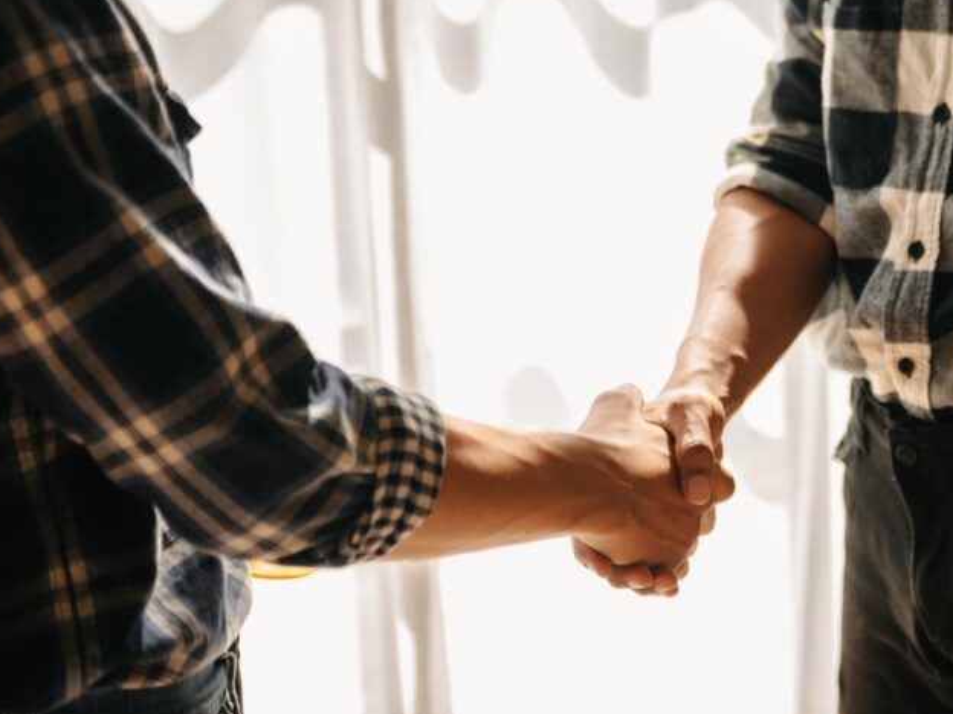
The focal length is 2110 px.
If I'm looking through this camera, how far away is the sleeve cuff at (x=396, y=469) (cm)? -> roughly 153 cm
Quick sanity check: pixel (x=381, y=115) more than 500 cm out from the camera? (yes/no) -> no
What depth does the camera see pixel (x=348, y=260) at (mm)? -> roughly 2429 mm
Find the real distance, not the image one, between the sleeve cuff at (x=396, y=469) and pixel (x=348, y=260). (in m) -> roughly 0.94 m
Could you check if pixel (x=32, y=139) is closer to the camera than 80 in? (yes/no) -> yes
